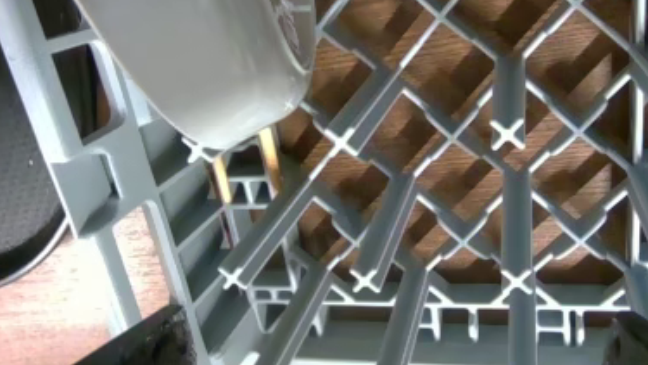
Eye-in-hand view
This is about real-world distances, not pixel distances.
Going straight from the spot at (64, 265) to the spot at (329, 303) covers 19 centimetres.
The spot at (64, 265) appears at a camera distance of 40 centimetres.
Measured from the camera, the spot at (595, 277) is 28 centimetres away.
